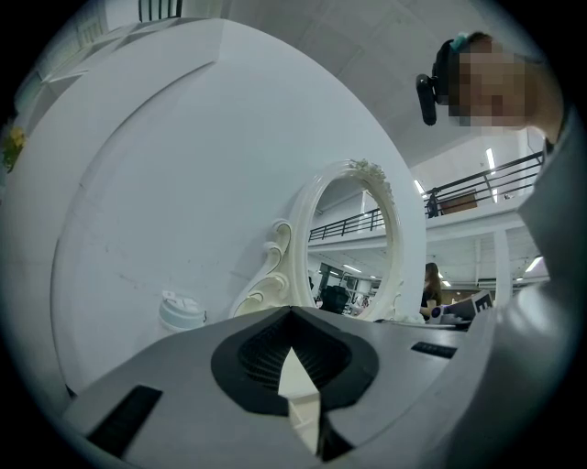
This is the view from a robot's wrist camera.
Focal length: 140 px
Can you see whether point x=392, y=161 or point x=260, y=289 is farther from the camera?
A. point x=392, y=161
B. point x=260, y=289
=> A
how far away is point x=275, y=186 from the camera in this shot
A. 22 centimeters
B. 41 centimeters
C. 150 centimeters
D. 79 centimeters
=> B
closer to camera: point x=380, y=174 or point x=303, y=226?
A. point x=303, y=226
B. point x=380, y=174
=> A
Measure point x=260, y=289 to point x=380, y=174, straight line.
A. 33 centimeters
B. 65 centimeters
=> B
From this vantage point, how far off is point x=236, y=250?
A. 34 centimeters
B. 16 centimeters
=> A
